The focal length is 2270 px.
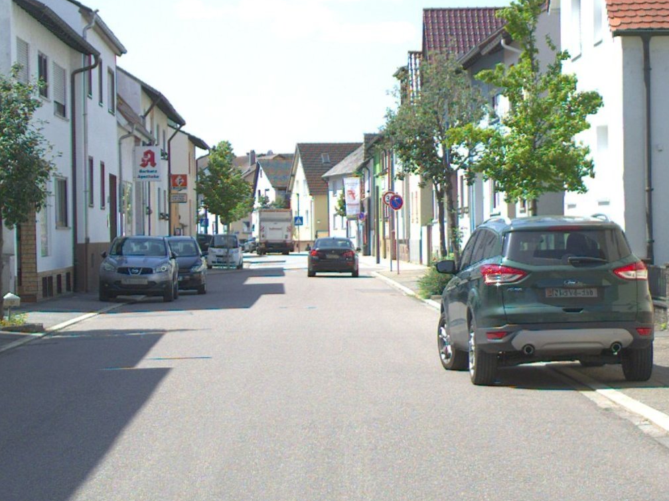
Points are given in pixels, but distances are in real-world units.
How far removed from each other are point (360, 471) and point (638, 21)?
78.5 feet

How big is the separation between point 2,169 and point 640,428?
598 inches

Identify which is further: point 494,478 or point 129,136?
point 129,136

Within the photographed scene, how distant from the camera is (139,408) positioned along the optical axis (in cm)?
1995

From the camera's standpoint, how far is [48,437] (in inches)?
688

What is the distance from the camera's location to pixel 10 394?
2245 centimetres

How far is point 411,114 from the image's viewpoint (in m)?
54.3

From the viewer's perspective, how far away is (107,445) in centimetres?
1665

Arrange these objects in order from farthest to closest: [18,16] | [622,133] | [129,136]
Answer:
[129,136] → [18,16] → [622,133]

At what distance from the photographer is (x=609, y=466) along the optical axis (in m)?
15.3

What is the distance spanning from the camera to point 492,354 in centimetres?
2313

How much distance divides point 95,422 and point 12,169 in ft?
63.7

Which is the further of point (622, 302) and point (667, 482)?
point (622, 302)

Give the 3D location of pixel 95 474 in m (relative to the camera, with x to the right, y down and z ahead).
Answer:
(-1.53, 1.43, 14.55)

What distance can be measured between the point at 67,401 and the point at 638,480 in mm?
8044

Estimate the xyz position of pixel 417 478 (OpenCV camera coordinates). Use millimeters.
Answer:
(523, 1429, 14366)

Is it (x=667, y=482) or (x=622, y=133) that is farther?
(x=622, y=133)

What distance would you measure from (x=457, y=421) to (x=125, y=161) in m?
49.4

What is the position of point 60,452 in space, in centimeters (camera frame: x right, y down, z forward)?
(-196, 143, 1619)

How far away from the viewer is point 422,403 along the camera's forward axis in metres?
20.0

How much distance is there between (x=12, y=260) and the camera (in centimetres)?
4718

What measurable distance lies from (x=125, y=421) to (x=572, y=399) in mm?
4465

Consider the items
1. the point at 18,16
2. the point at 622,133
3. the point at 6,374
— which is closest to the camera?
the point at 6,374
